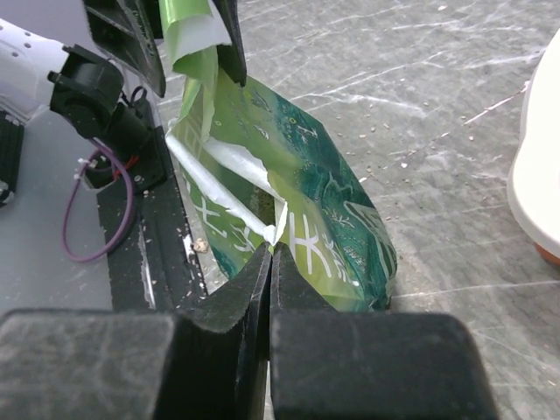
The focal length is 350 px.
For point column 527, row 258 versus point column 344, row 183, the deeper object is point column 527, row 258.
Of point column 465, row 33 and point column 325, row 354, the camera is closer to point column 325, row 354.
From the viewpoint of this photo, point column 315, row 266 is 16.0 cm away.
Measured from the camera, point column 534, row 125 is 22.9 cm away.
